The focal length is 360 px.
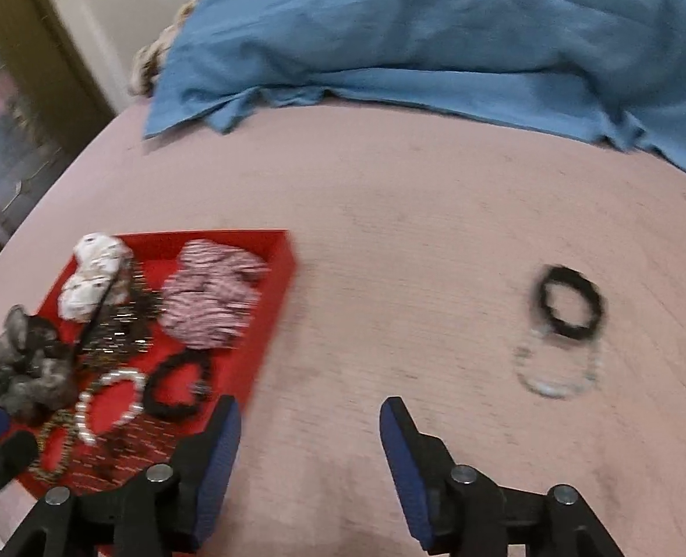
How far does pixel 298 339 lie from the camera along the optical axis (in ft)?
0.751

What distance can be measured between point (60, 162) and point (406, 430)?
1.238 metres

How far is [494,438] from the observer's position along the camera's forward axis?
6.64 inches

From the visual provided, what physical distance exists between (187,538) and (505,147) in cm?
38.8

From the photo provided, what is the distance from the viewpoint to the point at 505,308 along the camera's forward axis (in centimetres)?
21.8

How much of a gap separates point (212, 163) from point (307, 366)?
0.303 m

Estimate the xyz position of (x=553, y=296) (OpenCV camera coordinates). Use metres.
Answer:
(0.146, 0.009, 0.217)

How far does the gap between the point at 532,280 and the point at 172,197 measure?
374mm

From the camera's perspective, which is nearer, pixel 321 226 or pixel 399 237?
pixel 399 237

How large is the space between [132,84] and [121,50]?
388mm

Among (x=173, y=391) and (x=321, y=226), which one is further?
(x=321, y=226)

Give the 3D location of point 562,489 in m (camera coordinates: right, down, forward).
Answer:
(0.057, 0.050, 0.066)

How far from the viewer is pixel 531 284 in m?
0.225

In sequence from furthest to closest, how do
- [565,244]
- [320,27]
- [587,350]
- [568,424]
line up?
[320,27] > [565,244] > [587,350] > [568,424]

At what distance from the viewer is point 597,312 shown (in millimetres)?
194

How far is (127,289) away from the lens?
0.769ft

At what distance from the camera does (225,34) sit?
445mm

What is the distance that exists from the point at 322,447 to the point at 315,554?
0.061 metres

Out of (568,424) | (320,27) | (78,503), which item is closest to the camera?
(78,503)

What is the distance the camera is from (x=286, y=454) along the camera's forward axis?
0.181 m

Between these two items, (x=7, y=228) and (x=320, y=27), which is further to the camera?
(x=7, y=228)

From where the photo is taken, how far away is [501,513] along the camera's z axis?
6.0cm

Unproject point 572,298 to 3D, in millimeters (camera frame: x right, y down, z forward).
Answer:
(160, 10, 213)
